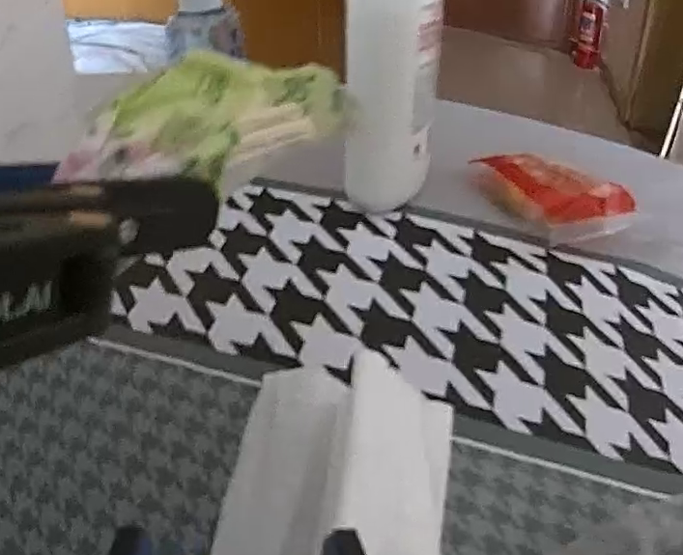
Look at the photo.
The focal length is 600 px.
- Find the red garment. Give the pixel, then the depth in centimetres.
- I can't tell, because I don't see any red garment.
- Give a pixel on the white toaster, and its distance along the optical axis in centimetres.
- I can't see the white toaster here.
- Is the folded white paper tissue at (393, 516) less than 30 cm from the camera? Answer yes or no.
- Yes
